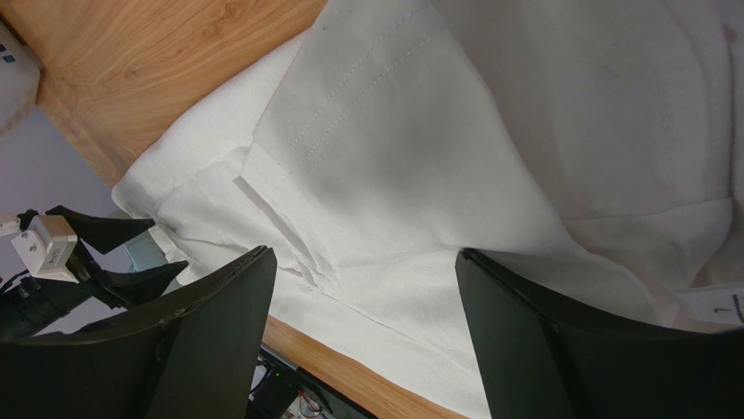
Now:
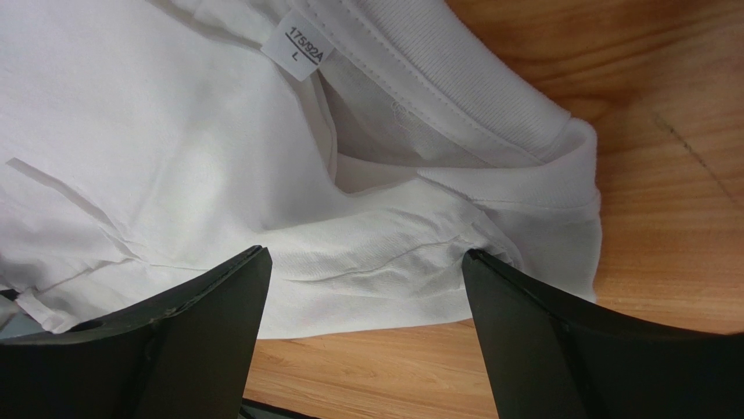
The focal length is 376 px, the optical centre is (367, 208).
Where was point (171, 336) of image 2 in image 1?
on the gripper
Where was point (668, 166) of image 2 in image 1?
out of view
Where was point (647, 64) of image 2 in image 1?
out of view
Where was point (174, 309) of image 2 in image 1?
on the gripper
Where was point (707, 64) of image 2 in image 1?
out of view
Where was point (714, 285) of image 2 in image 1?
out of view
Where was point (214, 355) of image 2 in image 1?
on the gripper
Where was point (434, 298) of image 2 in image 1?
hidden
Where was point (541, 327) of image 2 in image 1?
on the gripper
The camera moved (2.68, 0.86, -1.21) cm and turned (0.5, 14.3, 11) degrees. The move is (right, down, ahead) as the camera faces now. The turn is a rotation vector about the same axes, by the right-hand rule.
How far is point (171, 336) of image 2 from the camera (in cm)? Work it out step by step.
Same point in image 1: it moves with the camera, so can't triangulate
Depth ≈ 7.7 cm
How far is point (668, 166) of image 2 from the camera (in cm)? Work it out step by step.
Same point in image 1: out of view, so can't triangulate
Depth ≈ 9.9 cm
